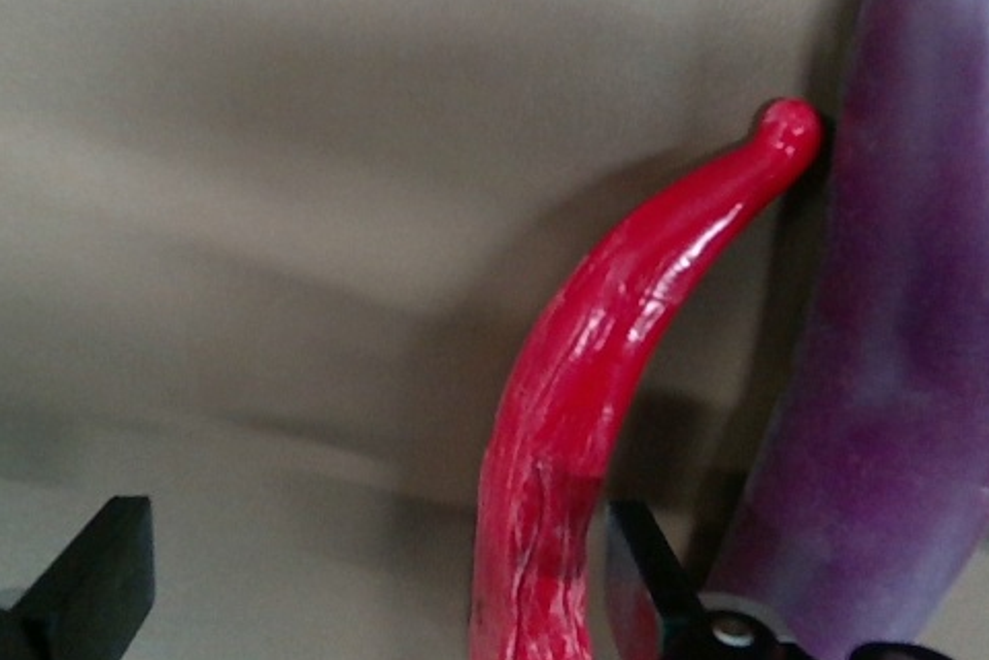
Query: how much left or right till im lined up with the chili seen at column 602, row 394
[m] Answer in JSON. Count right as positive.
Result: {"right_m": 0.042}
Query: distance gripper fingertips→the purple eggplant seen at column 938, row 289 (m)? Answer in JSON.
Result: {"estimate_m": 0.111}
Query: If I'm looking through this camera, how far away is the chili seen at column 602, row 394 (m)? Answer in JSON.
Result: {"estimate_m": 0.146}
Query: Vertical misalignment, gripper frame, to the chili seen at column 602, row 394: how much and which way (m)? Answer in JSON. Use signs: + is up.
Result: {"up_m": 0.031}
